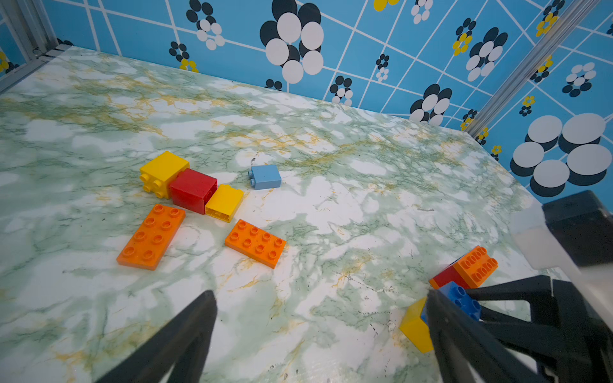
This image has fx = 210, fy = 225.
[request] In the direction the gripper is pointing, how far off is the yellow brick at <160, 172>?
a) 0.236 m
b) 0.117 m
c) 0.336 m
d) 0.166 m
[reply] d) 0.166 m
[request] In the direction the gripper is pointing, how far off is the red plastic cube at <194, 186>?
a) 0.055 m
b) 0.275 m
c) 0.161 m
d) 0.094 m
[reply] c) 0.161 m
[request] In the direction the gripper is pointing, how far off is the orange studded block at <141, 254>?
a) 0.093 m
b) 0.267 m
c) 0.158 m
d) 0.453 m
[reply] a) 0.093 m
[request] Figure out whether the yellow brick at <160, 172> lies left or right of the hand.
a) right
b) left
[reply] b) left
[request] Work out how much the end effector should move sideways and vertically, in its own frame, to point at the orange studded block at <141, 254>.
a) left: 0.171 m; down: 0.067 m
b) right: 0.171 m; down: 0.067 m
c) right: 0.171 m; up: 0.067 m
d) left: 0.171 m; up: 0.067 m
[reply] a) left: 0.171 m; down: 0.067 m
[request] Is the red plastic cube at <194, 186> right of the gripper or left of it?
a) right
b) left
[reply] b) left
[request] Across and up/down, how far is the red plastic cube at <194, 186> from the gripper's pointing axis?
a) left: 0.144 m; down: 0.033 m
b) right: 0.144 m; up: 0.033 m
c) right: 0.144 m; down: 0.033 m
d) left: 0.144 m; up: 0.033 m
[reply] a) left: 0.144 m; down: 0.033 m
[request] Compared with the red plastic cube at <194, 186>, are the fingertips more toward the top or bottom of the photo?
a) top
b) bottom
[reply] b) bottom
